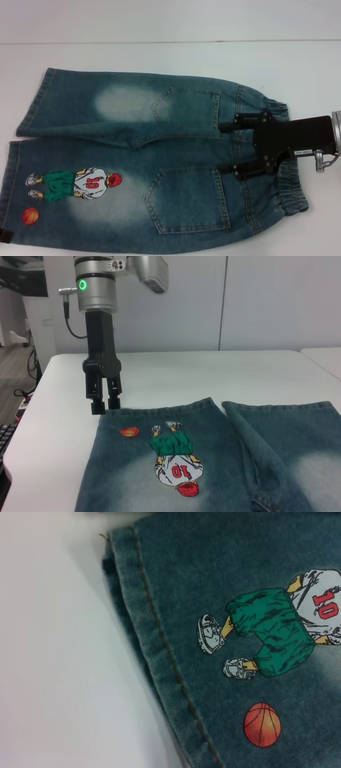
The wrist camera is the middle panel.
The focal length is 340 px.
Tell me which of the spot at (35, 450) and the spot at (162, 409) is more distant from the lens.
the spot at (162, 409)
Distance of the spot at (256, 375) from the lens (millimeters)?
about 686 millimeters
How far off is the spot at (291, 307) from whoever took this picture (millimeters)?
about 800 millimeters
